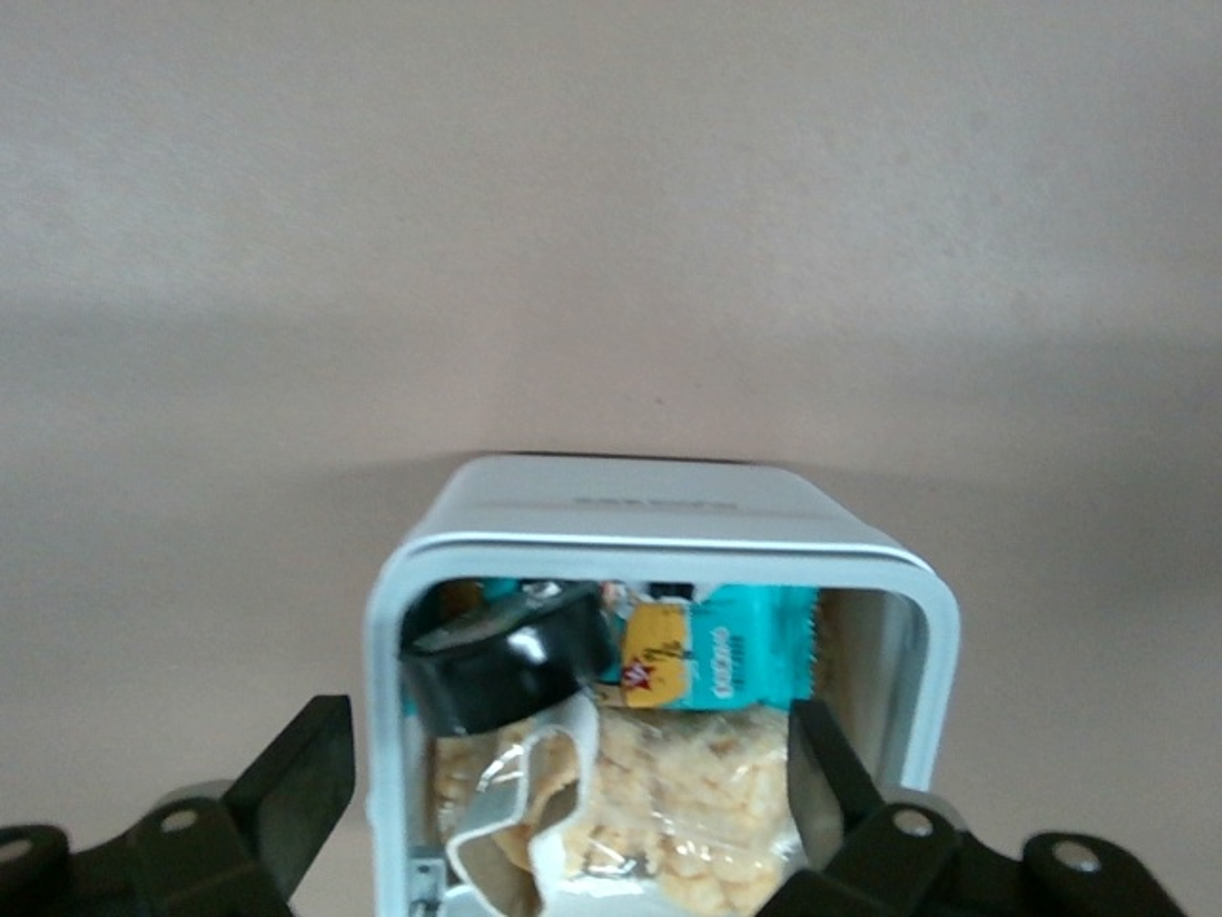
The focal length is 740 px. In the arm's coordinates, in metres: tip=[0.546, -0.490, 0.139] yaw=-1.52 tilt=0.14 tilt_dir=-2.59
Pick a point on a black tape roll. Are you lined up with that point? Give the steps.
Black tape roll: at (482, 669)
Going straight down, the gripper lands at: (570, 694)
Error right in the picture ≈ -0.021 m
Error up in the picture ≈ 0.012 m
Picture right, in the arm's axes = (cos(yaw), sin(yaw)) = (cos(-1.52), sin(-1.52)) = (0.051, -0.999)
Picture up, in the arm's axes = (-sin(yaw), cos(yaw)) = (0.999, 0.051)
Move = error right × picture right + error up × picture up = -0.021 × (0.051, -0.999) + 0.012 × (0.999, 0.051) = (0.011, 0.022) m
Goal = tip + move = (0.546, -0.490) + (0.011, 0.022) = (0.557, -0.468) m
Length of the move = √(0.011² + 0.022²) = 0.025 m
Lined up (within 0.02 m)? 0.025 ≥ 0.02, so no
